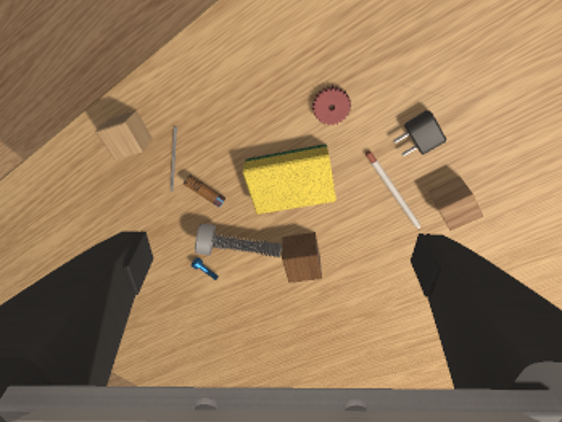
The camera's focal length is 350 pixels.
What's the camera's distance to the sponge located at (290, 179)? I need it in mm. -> Maybe 372 millimetres.
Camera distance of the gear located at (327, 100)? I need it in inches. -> Close to 13 inches.
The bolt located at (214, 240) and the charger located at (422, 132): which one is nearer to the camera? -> The charger is nearer the lens.
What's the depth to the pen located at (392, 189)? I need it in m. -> Around 0.40 metres.
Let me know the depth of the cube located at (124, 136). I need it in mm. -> The depth is 340 millimetres.
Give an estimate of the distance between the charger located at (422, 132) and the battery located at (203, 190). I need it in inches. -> About 10 inches.
